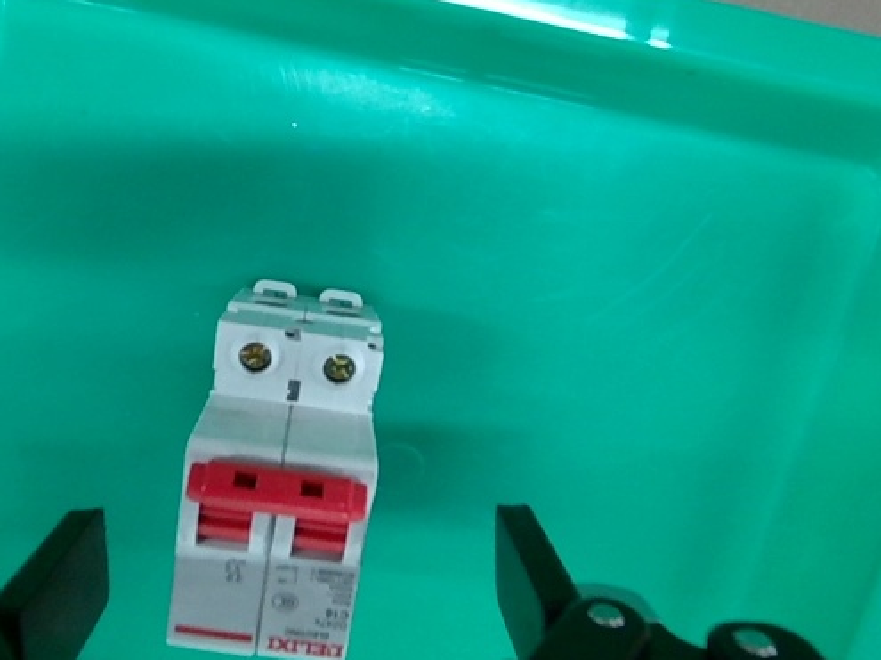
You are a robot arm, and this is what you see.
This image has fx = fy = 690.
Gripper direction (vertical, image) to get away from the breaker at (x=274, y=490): down.
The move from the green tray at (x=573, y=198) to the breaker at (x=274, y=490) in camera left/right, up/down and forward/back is 0.07 metres to the left, 0.06 metres down and 0.06 metres back.
